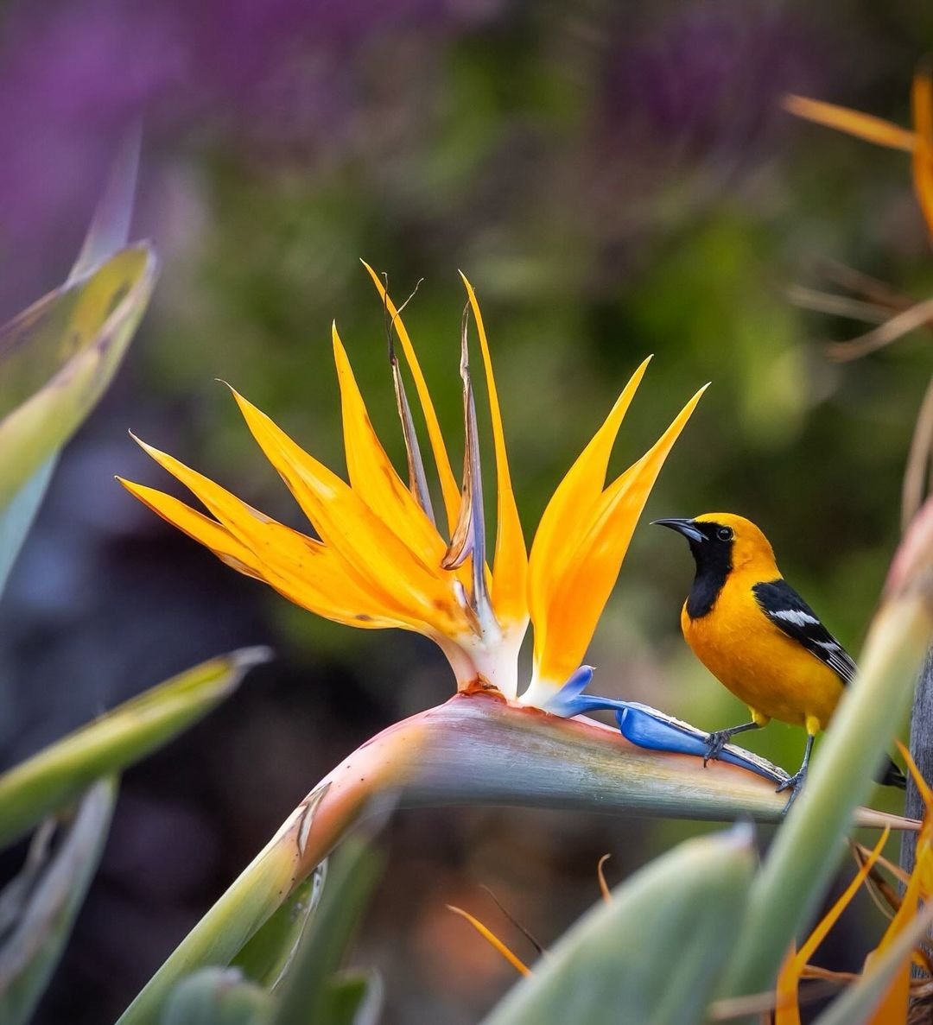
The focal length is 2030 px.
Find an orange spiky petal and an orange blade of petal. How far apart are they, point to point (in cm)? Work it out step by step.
Orange spiky petal: at (596, 563), depth ≈ 73.3 cm
Orange blade of petal: at (506, 503), depth ≈ 76.9 cm
Difference across the image ≈ 3.8 cm
Depth difference = 76.9 − 73.3 = 3.6 cm
Distance = √(difference across the image² + depth difference²) = √(3.8² + 3.6²) = 5.2 cm
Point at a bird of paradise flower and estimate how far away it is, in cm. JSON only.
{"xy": [412, 547], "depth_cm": 75.0}
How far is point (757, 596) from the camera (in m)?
1.03
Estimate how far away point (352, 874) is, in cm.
55.9
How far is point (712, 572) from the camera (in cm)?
104.9
